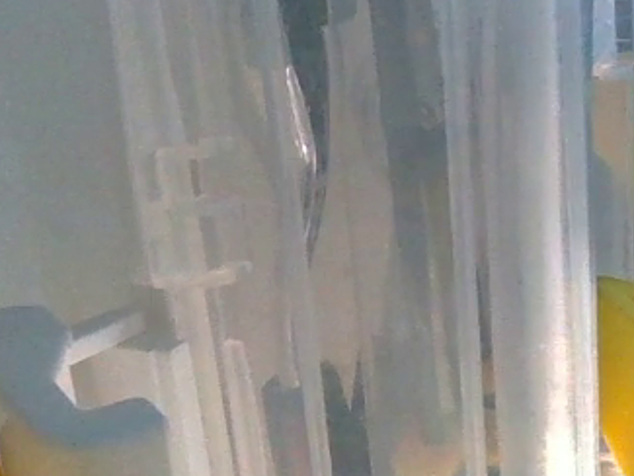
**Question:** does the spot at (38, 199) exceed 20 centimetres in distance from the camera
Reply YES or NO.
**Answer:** NO

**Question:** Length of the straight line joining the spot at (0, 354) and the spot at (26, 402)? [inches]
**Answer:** 0.5

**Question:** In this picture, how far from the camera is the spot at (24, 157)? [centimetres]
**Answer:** 12.9

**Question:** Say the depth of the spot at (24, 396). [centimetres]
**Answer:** 8.9

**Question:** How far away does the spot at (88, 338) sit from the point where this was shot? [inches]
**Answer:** 4.1

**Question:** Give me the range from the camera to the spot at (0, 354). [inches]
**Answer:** 3.9

